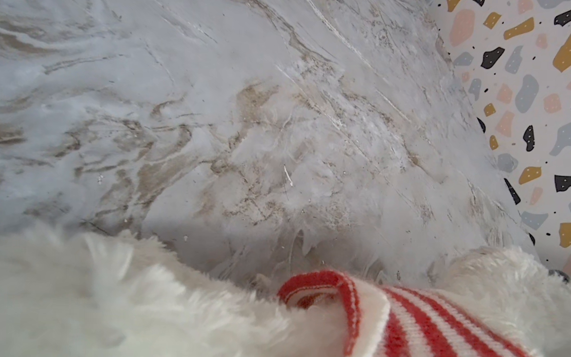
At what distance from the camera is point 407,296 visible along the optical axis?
5.28 inches

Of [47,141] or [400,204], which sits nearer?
[47,141]

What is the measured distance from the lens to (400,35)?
0.59 meters

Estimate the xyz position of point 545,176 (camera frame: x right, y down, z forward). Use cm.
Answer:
(48.4, -0.2, 61.3)

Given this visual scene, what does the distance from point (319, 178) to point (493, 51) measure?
575 mm

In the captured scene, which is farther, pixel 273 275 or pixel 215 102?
pixel 215 102

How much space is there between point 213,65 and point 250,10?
0.10 meters

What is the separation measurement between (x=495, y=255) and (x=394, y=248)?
0.15 metres

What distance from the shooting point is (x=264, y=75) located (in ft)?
1.14

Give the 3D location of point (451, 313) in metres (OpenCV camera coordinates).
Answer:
(0.067, 0.051, 0.127)

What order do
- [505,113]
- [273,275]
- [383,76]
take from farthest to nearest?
1. [505,113]
2. [383,76]
3. [273,275]

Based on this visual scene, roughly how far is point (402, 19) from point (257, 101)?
0.41 meters

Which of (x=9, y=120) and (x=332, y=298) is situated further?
(x=9, y=120)

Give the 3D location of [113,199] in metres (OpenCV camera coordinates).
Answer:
(-0.104, 0.014, 0.215)

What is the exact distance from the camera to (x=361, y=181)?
1.179ft

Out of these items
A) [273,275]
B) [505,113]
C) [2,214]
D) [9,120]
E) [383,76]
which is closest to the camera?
[2,214]

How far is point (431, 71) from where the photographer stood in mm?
599

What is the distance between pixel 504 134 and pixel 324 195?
1.764 ft

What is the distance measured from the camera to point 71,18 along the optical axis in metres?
0.26

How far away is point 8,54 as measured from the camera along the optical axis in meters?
0.23

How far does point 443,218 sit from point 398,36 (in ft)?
0.98

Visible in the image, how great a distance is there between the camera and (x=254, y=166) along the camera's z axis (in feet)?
0.94

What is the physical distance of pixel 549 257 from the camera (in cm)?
59.6
